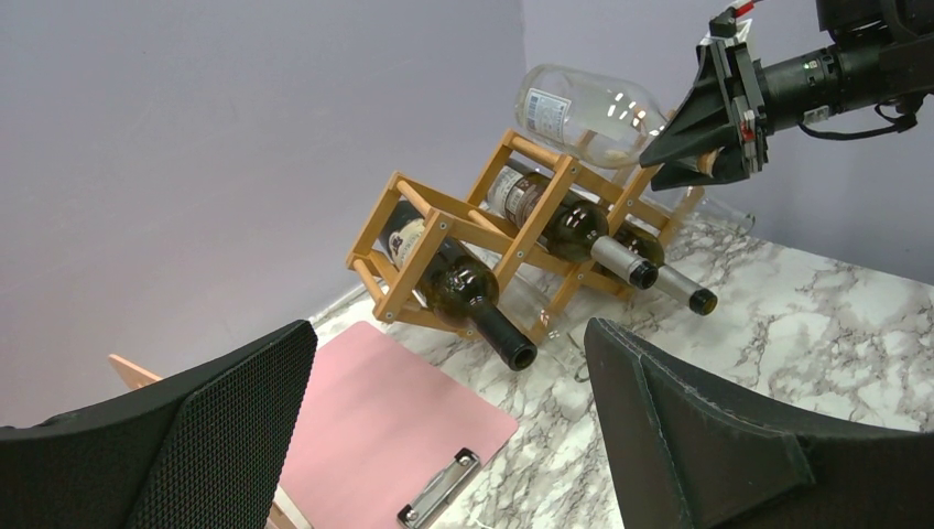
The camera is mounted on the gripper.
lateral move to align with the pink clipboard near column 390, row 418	Left: 87 millimetres
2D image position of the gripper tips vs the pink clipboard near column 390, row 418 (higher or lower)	Higher
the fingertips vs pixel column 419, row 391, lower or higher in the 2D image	Higher
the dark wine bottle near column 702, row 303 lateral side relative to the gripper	Right
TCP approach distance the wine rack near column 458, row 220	255 millimetres
